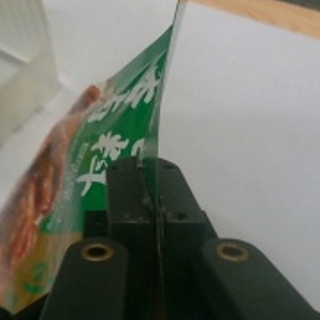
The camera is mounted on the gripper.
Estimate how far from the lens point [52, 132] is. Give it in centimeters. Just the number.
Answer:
29.3
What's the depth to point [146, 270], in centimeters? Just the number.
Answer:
8.1
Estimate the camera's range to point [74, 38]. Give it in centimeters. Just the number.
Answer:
36.7
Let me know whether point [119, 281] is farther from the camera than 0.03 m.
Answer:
yes
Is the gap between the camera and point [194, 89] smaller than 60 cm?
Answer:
yes
